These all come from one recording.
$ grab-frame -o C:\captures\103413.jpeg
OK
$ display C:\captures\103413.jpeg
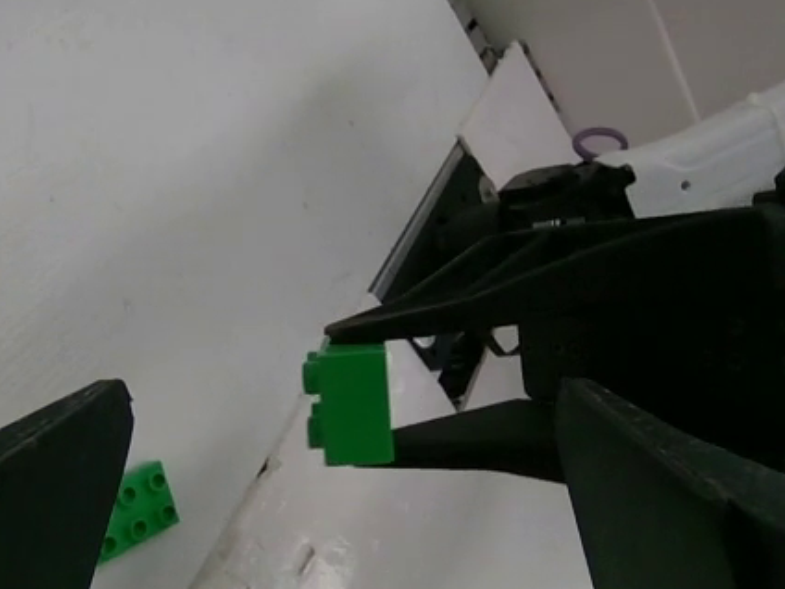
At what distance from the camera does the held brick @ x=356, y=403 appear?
The held brick @ x=356, y=403 sits 197 mm from the camera.
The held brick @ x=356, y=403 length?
Tip to tip, the held brick @ x=356, y=403 measures about 33 mm.
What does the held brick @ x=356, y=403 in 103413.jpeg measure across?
The held brick @ x=356, y=403 in 103413.jpeg measures 21 mm across.
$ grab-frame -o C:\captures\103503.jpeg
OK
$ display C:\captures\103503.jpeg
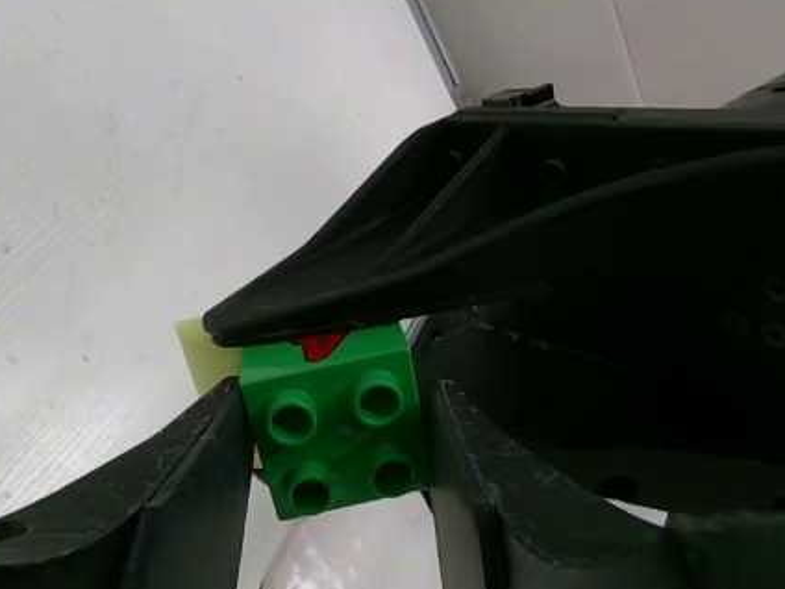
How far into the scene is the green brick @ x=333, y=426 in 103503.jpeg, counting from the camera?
The range from the camera to the green brick @ x=333, y=426 in 103503.jpeg is 135 mm.
